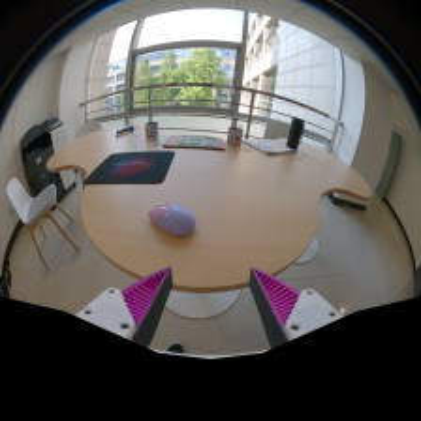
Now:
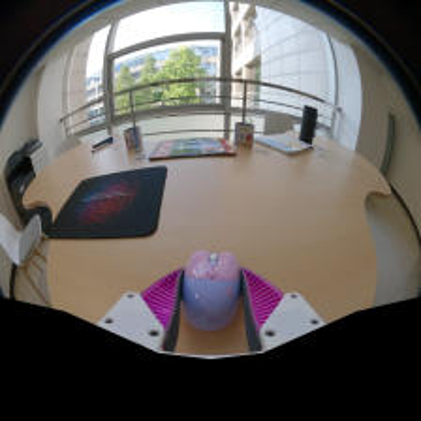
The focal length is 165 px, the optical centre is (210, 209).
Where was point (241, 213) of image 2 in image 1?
[214, 179]
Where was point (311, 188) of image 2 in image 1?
[272, 175]
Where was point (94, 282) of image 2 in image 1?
[121, 201]
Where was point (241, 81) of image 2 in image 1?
[250, 90]
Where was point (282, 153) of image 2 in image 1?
[262, 152]
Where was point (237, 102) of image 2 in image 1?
[244, 109]
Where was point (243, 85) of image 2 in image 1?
[251, 94]
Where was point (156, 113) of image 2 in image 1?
[171, 111]
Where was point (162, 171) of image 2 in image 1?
[171, 154]
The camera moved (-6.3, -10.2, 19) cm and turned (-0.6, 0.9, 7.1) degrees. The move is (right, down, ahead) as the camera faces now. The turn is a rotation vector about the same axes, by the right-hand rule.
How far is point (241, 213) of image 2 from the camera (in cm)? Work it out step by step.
In image 1: (214, 179)
Lens distortion: small
Without the rotation = (214, 179) rotated by (0.6, -0.9, -7.1) degrees = (208, 177)
Parallax in y = 177 - 213 = -36 px
Pixels from centre = 177 - 209 = -32 px
Depth = (focal length * move down - pixels from centre * move ahead) / parallax = (165 * (-10.2) - (-32) * 19) / (-36) = (-1683 - (-608)) / (-36) = -1075 / (-36) = 29.9 cm
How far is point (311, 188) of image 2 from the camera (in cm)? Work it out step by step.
In image 1: (272, 175)
Lens distortion: too large to triangulate
Estimated depth ~ 36.3 cm
